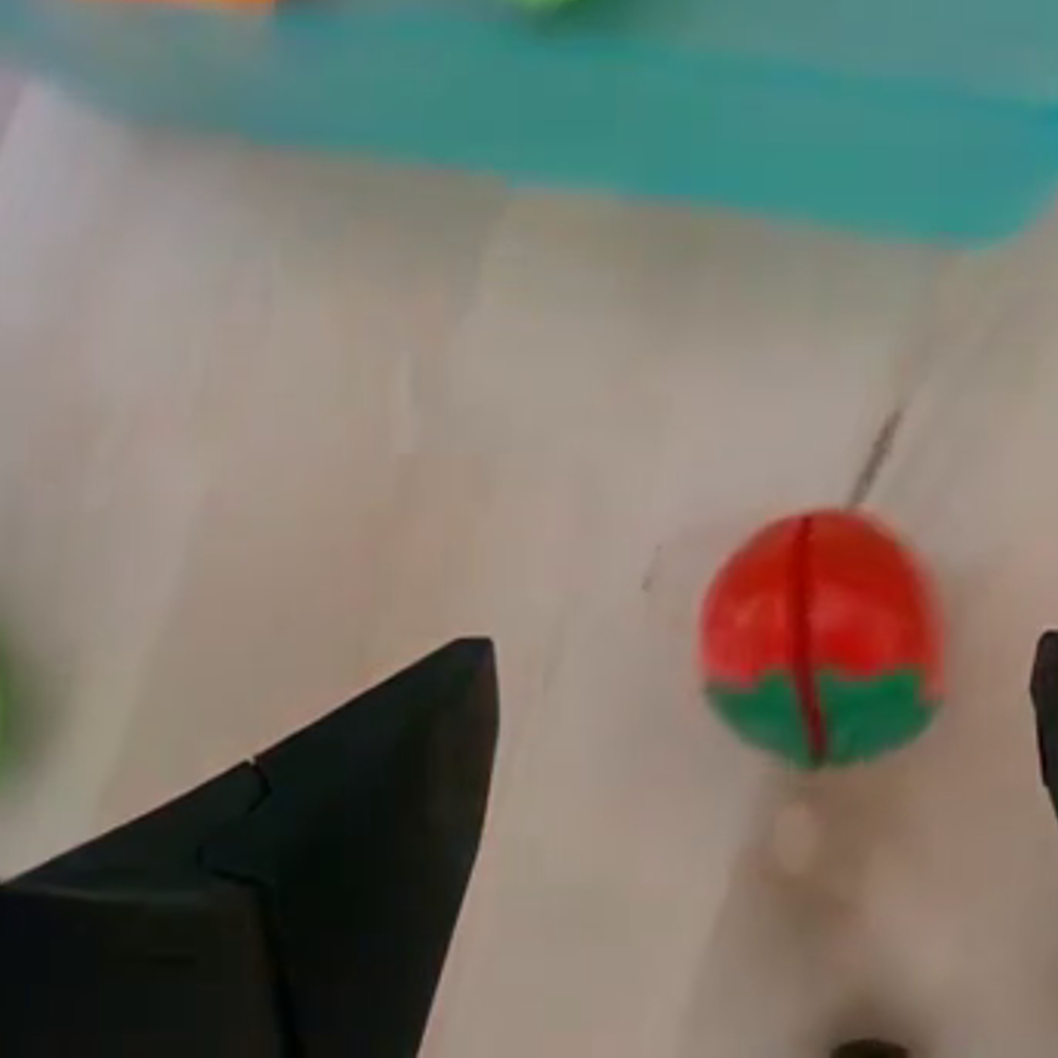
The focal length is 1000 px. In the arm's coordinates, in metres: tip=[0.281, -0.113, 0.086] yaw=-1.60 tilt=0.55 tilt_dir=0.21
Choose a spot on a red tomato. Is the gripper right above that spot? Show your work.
Red tomato: at (815, 640)
Spot straight below the gripper: (760, 692)
Offset right in the image ~ 0.009 m
Offset up in the image ~ 0.008 m
Image right, in the arm's axes = (cos(yaw), sin(yaw)) = (cos(-1.60), sin(-1.60)) = (-0.029, -1.000)
Image up, in the arm's axes = (-sin(yaw), cos(yaw)) = (1.000, -0.029)
Move = offset right * image right + offset up * image up = 0.009 * (-0.029, -1.000) + 0.008 * (1.000, -0.029) = (0.008, -0.009) m
Goal = tip + move = (0.281, -0.113) + (0.008, -0.009) = (0.289, -0.122) m
Length of the move = sqrt(0.008**2 + (-0.009)**2) = 0.012 m
Lined up (within 0.02 m)? 0.012 < 0.02, so yes
